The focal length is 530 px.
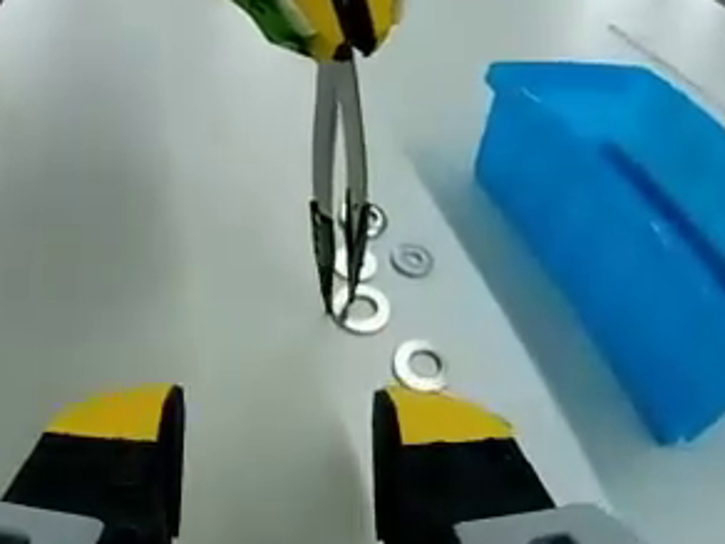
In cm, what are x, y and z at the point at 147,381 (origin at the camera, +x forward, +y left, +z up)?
(14.2, 6.1, -3.4)

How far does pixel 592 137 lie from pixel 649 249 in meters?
0.130

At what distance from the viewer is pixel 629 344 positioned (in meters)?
0.165

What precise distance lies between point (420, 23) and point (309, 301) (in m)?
0.280

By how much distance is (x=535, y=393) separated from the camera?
163 mm

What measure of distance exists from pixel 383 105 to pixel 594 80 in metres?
0.114

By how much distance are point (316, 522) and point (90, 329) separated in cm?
8.9

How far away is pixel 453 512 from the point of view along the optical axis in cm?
7.3

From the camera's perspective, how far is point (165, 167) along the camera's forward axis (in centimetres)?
20.5

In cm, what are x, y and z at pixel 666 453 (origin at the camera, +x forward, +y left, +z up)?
(15.1, -10.5, -6.7)

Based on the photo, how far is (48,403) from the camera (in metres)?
0.128

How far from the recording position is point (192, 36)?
0.964 feet

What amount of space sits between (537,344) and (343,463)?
8.0cm

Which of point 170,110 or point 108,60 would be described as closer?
point 170,110

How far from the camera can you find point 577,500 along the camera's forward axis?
138 millimetres

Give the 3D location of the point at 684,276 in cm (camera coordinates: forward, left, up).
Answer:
(13.8, -9.8, -0.7)

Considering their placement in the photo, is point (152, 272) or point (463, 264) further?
point (463, 264)

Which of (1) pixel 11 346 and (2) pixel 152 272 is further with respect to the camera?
(2) pixel 152 272

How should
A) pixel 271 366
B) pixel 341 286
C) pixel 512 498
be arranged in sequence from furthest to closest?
pixel 341 286 > pixel 271 366 > pixel 512 498

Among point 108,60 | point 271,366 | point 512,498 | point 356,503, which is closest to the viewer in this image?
point 512,498

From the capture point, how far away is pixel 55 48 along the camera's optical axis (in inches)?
10.24

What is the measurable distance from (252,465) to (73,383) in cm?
5.7

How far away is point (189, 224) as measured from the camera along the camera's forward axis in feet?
0.611
